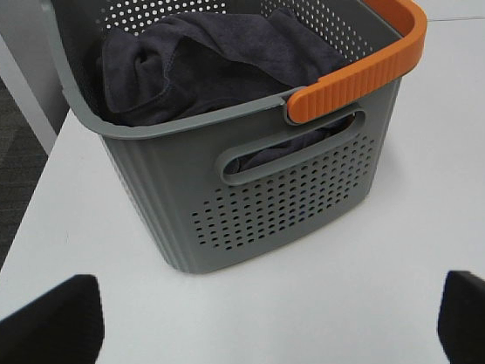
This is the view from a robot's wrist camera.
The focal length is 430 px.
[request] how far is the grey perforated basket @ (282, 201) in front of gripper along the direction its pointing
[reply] About 9.1 in, forward only.
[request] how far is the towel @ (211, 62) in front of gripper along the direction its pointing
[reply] About 13.6 in, forward only.
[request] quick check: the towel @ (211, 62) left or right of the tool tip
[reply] My answer: left.
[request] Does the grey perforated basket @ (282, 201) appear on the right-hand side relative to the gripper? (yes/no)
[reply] Yes
